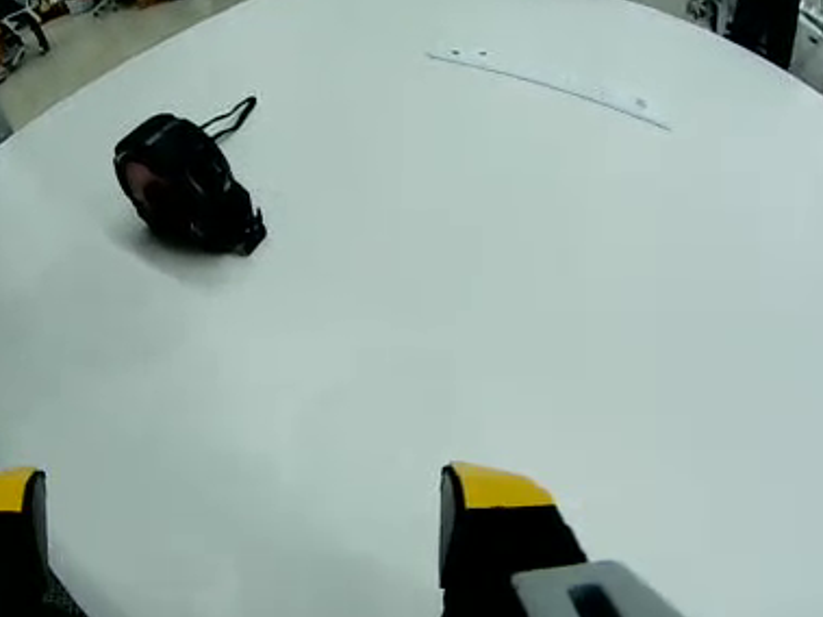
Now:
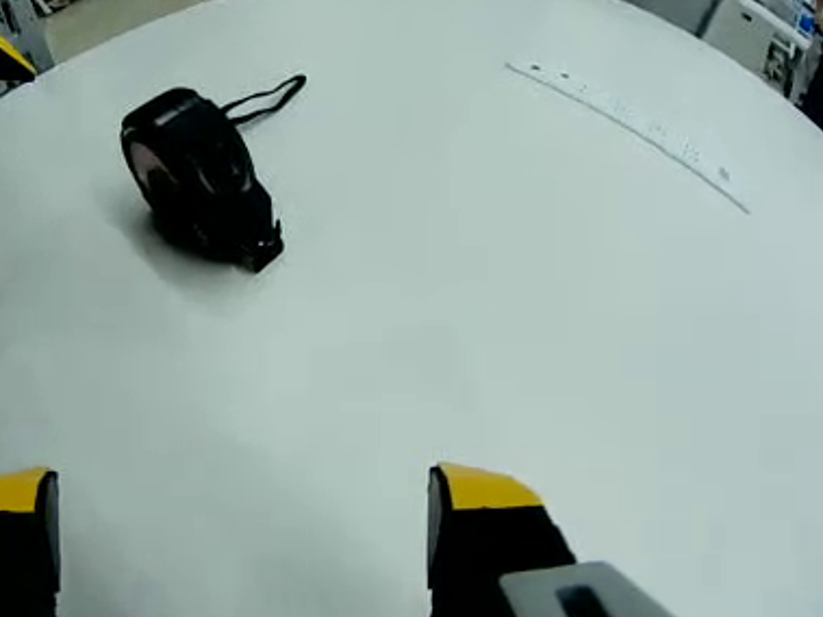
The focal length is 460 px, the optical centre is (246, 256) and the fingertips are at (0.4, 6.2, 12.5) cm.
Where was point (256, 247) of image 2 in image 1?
[244, 234]
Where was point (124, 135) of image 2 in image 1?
[118, 160]
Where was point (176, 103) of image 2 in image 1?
[161, 125]
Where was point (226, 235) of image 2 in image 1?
[219, 226]
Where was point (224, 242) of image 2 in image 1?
[217, 235]
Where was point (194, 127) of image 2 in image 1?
[179, 142]
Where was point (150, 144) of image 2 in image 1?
[144, 162]
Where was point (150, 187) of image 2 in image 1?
[147, 200]
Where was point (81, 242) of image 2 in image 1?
[87, 260]
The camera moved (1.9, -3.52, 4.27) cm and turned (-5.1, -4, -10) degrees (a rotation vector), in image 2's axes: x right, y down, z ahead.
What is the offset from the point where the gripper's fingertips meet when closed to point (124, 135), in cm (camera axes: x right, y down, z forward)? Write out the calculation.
Same point in image 1: (118, 160)
Lens distortion: small
Without the rotation = (118, 160) rotated by (5.1, 4, 10) degrees = (171, 100)
Shift in x = 171 - 124 = 47 px
Pixels from centre = 171 - 246 = -75 px
Depth = (focal length * move right - pixels from centre * move ahead) / shift = (460 * 1.9 - (-75) * 4.27) / 47 = (874 - (-320.25)) / 47 = 1194.25 / 47 = 25.4 cm
Right of the camera ~ -7.0 cm
Down from the camera ~ -7.0 cm
From the fingertips = (right, down, depth) - fingertips = (-7.0, -7.0, 25.4) - (0.4, 6.2, 12.5) = (-7.4, -13.2, 12.9) cm
Between the fingers? no
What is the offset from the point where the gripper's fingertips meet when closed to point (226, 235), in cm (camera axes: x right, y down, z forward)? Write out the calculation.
Same point in image 1: (219, 226)
Lens distortion: small
Without the rotation = (219, 226) rotated by (5.1, 4, 10) degrees = (260, 183)
Shift in y = 183 - 235 = -52 px
Pixels from centre = 183 - 256 = -73 px
Depth = (focal length * move down - pixels from centre * move ahead) / shift = (460 * (-3.52) - (-73) * 4.27) / (-52) = (-1619.2 - (-311.71)) / (-52) = -1307.49 / (-52) = 25.1 cm
Right of the camera = (x - centre x) * depth / focal length = (226 - 246) * 25.1 / 460 = -1.1 cm
Down from the camera = (y - centre y) * depth / focal length = (235 - 256) * 25.1 / 460 = -1.1 cm
From the fingertips = (right, down, depth) - fingertips = (-1.1, -1.1, 25.1) - (0.4, 6.2, 12.5) = (-1.5, -7.3, 12.6) cm
Between the fingers? no
